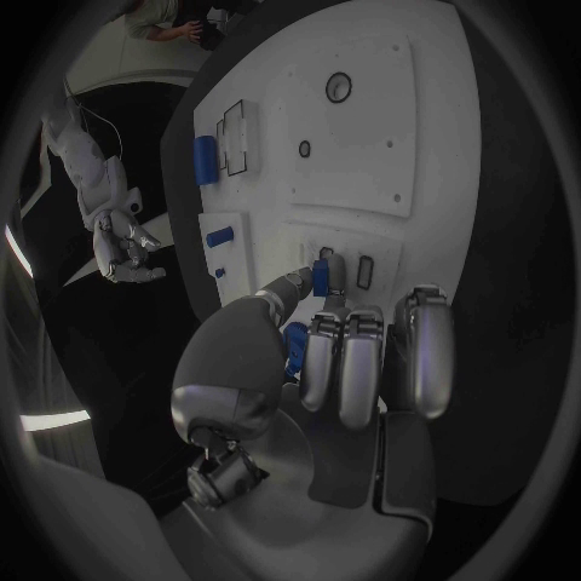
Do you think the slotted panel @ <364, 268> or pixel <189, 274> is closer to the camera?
slotted panel @ <364, 268>
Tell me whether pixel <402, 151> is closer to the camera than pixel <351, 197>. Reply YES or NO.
YES.
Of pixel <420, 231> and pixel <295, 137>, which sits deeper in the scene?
pixel <295, 137>
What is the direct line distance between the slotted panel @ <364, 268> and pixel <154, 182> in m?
1.578
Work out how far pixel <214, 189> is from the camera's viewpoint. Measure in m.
0.235
